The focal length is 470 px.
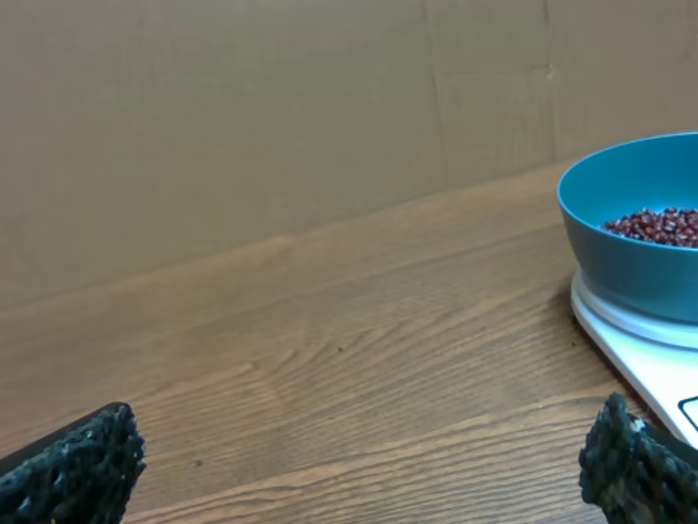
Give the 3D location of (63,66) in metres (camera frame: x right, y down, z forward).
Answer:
(-0.306, -0.210, 0.518)

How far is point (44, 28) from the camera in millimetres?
502

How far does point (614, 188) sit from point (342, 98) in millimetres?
324

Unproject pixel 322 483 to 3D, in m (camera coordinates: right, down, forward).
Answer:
(-0.016, 0.132, 0.280)

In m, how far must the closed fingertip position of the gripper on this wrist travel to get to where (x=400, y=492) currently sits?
0.194

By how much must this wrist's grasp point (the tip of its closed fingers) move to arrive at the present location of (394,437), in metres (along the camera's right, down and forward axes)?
(0.025, 0.076, 0.200)

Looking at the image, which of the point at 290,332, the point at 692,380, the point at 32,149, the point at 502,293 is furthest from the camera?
the point at 32,149

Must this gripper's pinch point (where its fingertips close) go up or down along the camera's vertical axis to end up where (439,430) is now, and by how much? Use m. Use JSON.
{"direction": "down", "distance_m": 0.071}

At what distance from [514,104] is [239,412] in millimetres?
479

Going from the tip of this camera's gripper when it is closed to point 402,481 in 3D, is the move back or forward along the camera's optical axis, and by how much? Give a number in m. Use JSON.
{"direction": "forward", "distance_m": 0.173}

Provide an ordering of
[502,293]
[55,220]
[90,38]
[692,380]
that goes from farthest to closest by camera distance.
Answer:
1. [55,220]
2. [90,38]
3. [502,293]
4. [692,380]

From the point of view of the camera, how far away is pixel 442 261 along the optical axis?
1.513ft

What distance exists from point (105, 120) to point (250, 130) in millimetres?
161

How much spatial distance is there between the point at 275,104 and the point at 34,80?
0.841 feet

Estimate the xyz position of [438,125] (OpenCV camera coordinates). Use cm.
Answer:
(11.2, -16.9, 58.3)

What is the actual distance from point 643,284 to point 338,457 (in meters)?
0.208

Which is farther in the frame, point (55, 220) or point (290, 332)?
point (55, 220)

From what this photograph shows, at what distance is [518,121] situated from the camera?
0.590 metres

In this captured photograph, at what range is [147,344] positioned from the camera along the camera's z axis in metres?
0.467

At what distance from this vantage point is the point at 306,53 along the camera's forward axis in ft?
1.749

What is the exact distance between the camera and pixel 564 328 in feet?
1.109

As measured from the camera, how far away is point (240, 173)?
588mm

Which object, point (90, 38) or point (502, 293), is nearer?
point (502, 293)

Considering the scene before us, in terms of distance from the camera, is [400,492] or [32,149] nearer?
[400,492]

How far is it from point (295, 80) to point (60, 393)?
398 millimetres

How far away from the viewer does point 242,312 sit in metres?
0.476

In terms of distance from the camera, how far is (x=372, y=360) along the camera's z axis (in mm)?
363
